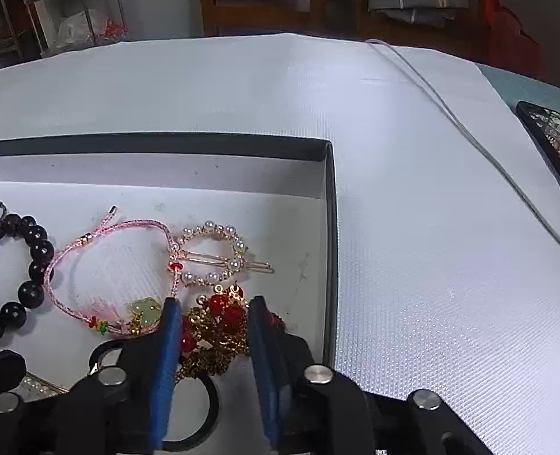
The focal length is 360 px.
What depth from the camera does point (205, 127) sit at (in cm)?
26.4

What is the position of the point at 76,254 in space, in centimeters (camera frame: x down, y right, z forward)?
(1.6, -11.4, 17.6)

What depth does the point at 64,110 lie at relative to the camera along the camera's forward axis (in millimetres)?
298

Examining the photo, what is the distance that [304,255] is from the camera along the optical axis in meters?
0.182

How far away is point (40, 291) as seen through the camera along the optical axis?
148 millimetres

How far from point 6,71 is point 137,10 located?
0.770 meters

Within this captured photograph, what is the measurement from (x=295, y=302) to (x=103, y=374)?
104 millimetres

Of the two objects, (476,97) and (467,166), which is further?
(476,97)

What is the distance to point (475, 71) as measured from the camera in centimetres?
36.5

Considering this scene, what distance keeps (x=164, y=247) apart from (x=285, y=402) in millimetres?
128

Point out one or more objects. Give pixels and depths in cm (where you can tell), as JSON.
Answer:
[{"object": "red-and-gold bead ornament", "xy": [218, 324], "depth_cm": 13.5}, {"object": "dark wooden bead bracelet", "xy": [6, 272]}, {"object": "pink cord bracelet", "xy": [112, 272]}]

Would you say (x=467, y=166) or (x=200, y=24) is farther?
(x=200, y=24)

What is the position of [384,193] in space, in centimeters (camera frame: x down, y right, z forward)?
(-2.1, 6.7, 21.7)

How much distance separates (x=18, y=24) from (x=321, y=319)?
8.219ft

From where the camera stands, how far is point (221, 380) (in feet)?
0.446

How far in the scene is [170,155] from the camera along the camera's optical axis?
0.195 m

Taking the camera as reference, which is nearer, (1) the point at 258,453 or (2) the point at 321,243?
(1) the point at 258,453

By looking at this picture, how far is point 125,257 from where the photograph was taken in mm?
176
